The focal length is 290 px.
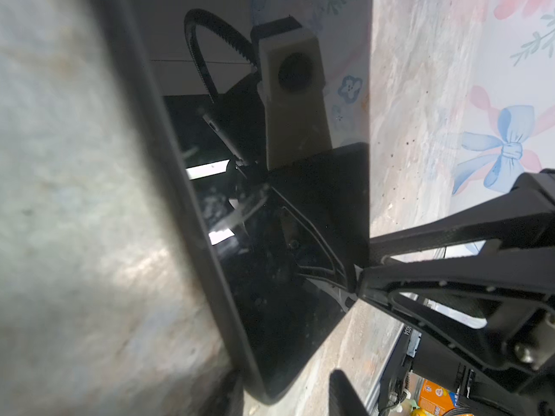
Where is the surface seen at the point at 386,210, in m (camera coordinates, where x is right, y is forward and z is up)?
(0.077, 0.201, -0.002)

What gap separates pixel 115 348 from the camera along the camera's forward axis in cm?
6.0

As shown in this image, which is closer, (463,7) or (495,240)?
(495,240)

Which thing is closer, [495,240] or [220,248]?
[220,248]

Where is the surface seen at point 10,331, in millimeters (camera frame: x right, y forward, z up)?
(-42, 46, -18)

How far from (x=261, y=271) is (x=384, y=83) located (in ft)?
0.406

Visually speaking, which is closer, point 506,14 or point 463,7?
point 463,7

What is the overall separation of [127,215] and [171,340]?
0.033 metres

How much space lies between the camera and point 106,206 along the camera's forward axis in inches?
2.13

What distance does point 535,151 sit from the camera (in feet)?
1.583

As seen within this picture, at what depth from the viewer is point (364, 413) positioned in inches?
2.78

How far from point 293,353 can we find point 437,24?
240 mm

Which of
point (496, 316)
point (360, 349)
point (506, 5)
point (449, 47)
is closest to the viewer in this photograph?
point (496, 316)

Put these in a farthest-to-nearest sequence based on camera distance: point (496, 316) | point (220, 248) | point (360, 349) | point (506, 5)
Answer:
point (506, 5) → point (360, 349) → point (496, 316) → point (220, 248)

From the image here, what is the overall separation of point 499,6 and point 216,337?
63.1cm

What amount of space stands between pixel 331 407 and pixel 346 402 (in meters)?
0.012

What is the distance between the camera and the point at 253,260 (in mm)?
76

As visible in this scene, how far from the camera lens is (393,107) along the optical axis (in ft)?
0.566

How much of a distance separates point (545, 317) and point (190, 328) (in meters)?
0.126

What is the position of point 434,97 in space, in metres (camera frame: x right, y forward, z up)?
(0.138, 0.253, 0.090)

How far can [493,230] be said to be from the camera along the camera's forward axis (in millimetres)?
119

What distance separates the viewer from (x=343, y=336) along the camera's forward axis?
17.7 centimetres

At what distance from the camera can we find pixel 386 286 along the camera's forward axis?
0.118 metres
